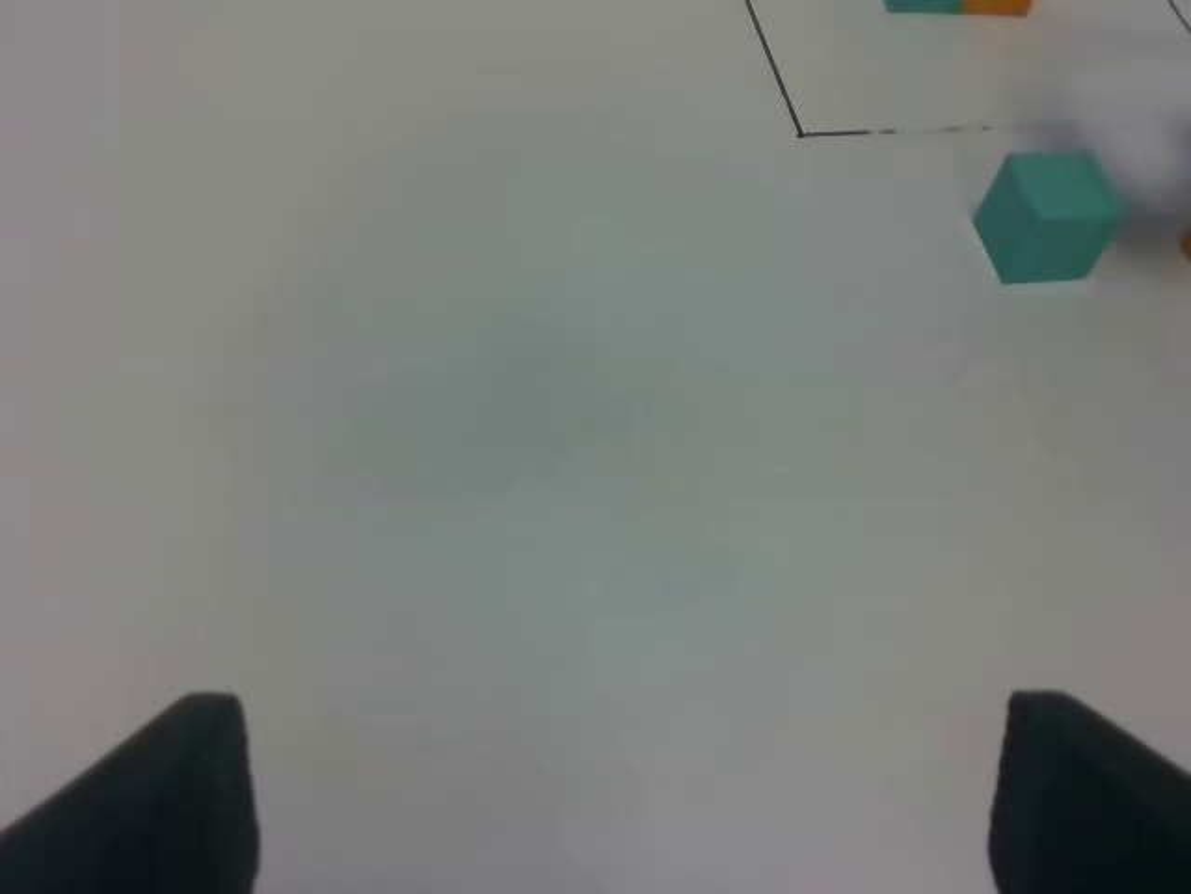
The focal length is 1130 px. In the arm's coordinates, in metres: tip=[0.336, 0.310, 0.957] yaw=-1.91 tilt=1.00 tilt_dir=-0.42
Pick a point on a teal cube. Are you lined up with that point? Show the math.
Teal cube: at (1048, 218)
Spot straight below the gripper: below the image
Error right in the image ~ 0.207 m
Error up in the image ~ 0.295 m
Image right, in the arm's axes = (cos(yaw), sin(yaw)) = (cos(-1.91), sin(-1.91)) = (-0.333, -0.943)
Image up, in the arm's axes = (-sin(yaw), cos(yaw)) = (0.943, -0.333)
Move = error right * image right + error up * image up = 0.207 * (-0.333, -0.943) + 0.295 * (0.943, -0.333) = (0.209, -0.293) m
New position = tip + move = (0.336, 0.310) + (0.209, -0.293) = (0.545, 0.017) m
Distance to move = sqrt(0.209**2 + (-0.293)**2) = 0.360 m
Lined up (within 0.02 m)? 0.360 >= 0.02, so no
